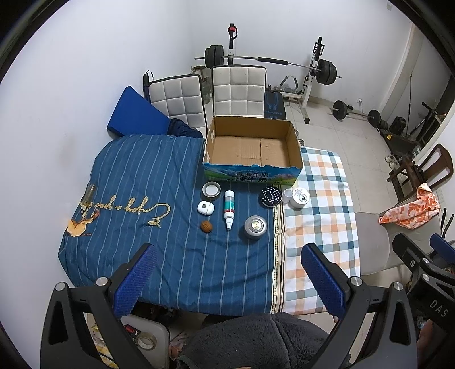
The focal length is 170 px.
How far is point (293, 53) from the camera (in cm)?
152.6
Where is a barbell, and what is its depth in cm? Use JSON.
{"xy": [326, 71], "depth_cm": 132.7}
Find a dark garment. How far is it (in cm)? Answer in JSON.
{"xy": [179, 128], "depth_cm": 110.6}
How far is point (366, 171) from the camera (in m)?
1.562
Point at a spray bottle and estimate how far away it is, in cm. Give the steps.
Location: (229, 194)
Opposite edges: (229, 190), (229, 230)
Size in pixels = 230 − 190 = 40 px
Actual size ≈ 13.5 cm
Depth = focal length × actual size / size in pixels = 170 × 13.5 / 40 = 57.4 cm
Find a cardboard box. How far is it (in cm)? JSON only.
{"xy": [245, 149], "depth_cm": 71.8}
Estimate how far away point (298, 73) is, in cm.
174.9
